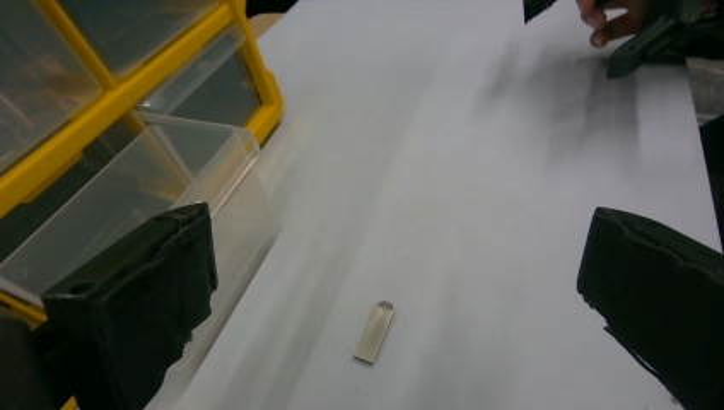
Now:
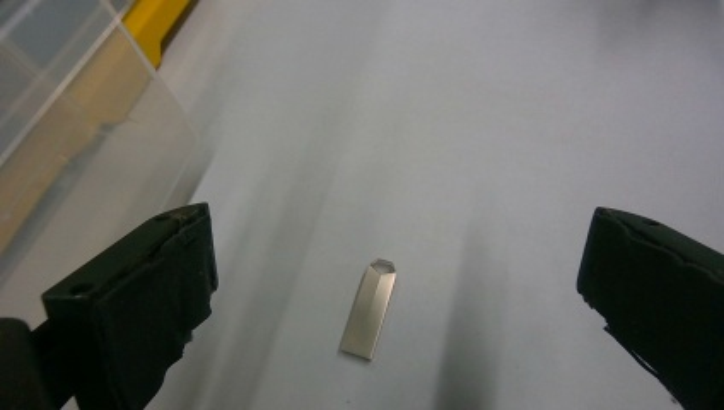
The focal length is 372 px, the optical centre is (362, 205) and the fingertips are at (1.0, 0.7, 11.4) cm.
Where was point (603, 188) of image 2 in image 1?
[556, 253]
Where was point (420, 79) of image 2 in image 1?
[425, 182]
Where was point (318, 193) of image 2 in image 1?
[348, 258]
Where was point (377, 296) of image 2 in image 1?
[380, 323]
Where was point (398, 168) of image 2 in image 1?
[403, 241]
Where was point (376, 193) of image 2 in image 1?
[386, 258]
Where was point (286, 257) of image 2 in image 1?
[323, 298]
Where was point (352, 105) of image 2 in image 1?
[376, 198]
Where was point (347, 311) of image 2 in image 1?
[360, 333]
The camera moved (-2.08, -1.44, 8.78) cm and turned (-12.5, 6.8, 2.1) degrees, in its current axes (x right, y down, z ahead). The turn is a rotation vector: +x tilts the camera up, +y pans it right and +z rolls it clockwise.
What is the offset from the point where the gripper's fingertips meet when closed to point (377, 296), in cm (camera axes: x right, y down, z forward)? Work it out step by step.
Match in image 1: (380, 323)
Lens distortion: small
Corrected for the turn = (380, 323) rotated by (12.5, -6.8, -2.1) degrees = (338, 238)
Shift in y = 238 - 296 = -58 px
Pixels from centre = 238 - 205 = 33 px
Depth = (focal length * move down - pixels from centre * move ahead) / shift = (372 * (-1.44) - 33 * 8.78) / (-58) = (-535.68 - 289.74) / (-58) = -825.42 / (-58) = 14.2 cm
Right of the camera = (x - centre x) * depth / focal length = (377 - 362) * 14.2 / 372 = 0.6 cm
Down from the camera = (y - centre y) * depth / focal length = (296 - 205) * 14.2 / 372 = 3.5 cm
Offset = (right, down, depth) - fingertips = (0.6, 3.5, 14.2) - (1.0, 0.7, 11.4) = (-0.4, 2.8, 2.8) cm
Between the fingers? no
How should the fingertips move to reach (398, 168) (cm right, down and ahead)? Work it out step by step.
Match in image 1: (403, 241)
Lens distortion: small
Corrected for the turn = (403, 241) rotated by (12.5, -6.8, -2.1) degrees = (358, 159)
Shift in x = 358 - 398 = -40 px
Pixels from centre = 358 - 362 = -4 px
Depth = (focal length * move right - pixels from centre * move ahead) / shift = (372 * (-2.08) - (-4) * 8.78) / (-40) = (-773.76 - (-35.12)) / (-40) = -738.64 / (-40) = 18.5 cm
Right of the camera = (x - centre x) * depth / focal length = (398 - 362) * 18.5 / 372 = 1.8 cm
Down from the camera = (y - centre y) * depth / focal length = (168 - 205) * 18.5 / 372 = -1.8 cm
Offset = (right, down, depth) - fingertips = (1.8, -1.8, 18.5) - (1.0, 0.7, 11.4) = (0.8, -2.5, 7.1) cm
Between the fingers? no
